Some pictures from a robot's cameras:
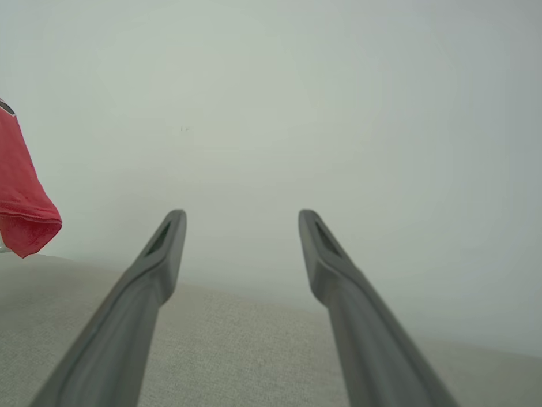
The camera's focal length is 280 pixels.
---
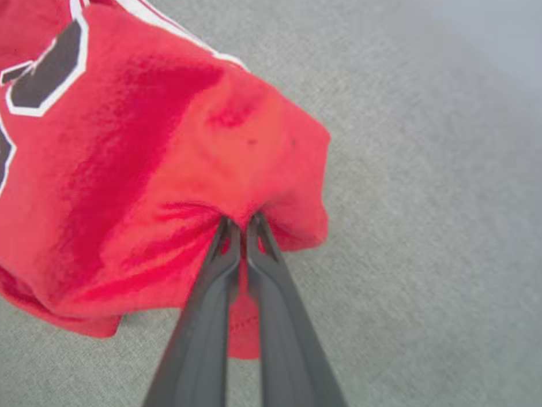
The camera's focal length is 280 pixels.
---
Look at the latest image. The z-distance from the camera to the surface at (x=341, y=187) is eight inches.
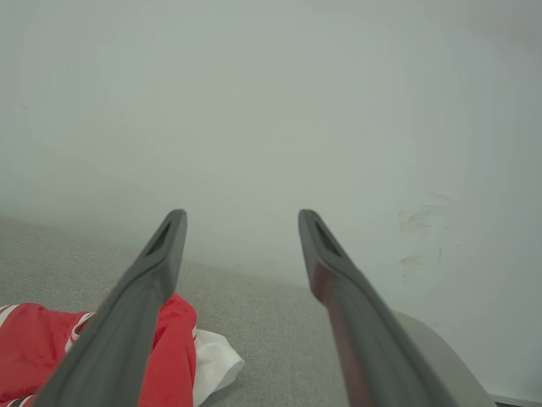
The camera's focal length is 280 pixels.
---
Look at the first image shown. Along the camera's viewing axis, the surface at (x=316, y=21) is nineteen inches out.
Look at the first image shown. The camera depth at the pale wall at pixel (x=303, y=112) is twenty-one inches.
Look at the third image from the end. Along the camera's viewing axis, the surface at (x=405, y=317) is twenty-two inches out.
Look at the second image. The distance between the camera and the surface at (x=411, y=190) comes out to eight inches.
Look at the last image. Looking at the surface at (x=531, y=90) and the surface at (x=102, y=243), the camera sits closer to the surface at (x=102, y=243).
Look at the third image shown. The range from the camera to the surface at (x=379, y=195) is twenty-three inches.
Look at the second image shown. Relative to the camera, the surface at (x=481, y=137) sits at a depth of nine inches.
